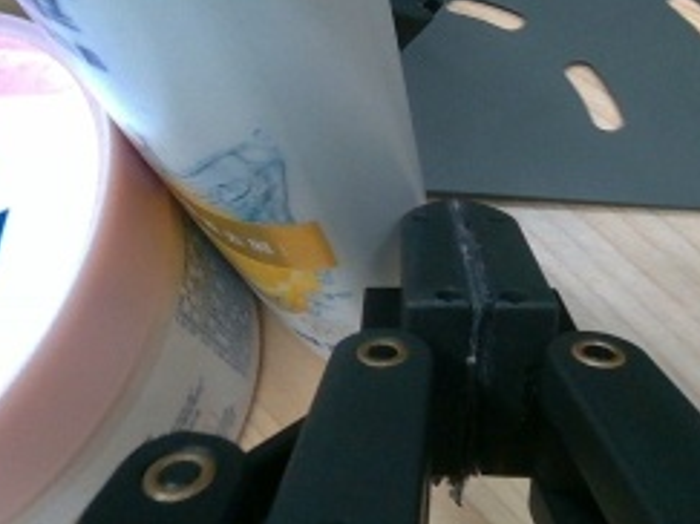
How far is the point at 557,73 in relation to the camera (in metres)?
0.171

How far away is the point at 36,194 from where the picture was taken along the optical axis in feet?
0.306

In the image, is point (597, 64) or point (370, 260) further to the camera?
point (597, 64)

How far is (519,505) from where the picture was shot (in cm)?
12.5

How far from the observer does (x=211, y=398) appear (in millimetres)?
121

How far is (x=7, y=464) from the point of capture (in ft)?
0.287

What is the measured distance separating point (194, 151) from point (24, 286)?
2.9 centimetres

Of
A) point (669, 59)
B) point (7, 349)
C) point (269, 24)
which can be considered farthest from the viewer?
point (669, 59)

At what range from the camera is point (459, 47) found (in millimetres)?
181

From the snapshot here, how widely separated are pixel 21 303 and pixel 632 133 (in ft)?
0.467

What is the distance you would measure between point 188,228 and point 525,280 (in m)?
0.067

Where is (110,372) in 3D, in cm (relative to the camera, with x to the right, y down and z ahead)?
(-3.5, 1.6, 9.7)

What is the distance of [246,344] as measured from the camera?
0.464 ft

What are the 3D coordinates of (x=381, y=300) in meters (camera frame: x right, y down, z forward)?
(0.005, 0.005, 0.087)

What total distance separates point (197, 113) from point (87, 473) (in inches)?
2.48

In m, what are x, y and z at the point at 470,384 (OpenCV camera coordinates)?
(0.015, 0.015, 0.078)

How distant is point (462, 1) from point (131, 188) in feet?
0.445

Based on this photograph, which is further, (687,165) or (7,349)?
(687,165)

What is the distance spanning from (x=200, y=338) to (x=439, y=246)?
54 mm

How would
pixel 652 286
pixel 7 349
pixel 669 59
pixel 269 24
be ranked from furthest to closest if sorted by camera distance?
pixel 669 59 > pixel 652 286 > pixel 7 349 > pixel 269 24

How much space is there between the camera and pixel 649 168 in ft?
0.497

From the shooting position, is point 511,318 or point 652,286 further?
point 652,286

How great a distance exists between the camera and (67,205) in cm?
9.2
